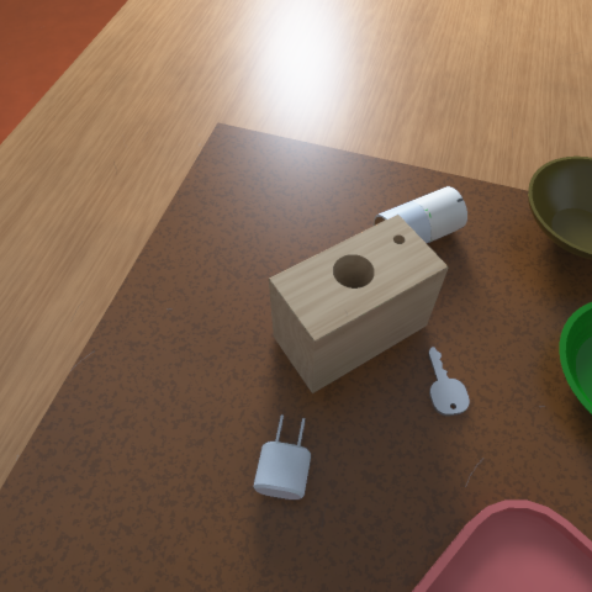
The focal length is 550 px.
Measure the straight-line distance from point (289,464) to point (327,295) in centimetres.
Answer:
9.4 centimetres.
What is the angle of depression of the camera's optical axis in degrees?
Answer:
57°.
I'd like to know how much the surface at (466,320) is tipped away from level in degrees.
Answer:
0°.
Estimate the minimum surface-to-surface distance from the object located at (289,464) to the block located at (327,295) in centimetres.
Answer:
2.2 centimetres.
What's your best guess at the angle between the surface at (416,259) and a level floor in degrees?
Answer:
0°.
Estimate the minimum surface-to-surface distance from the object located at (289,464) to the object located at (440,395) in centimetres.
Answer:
8.0 centimetres.
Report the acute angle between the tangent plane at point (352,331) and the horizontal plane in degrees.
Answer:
90°.
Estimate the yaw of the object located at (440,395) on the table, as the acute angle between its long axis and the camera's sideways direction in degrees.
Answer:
81°.
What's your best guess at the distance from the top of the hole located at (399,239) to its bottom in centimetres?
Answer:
0.6 centimetres.
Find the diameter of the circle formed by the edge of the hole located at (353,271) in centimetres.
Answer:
2.4 centimetres.
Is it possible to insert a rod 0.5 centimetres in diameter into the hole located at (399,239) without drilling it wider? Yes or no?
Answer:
Yes.
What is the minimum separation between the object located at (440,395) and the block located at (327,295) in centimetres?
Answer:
1.6 centimetres.
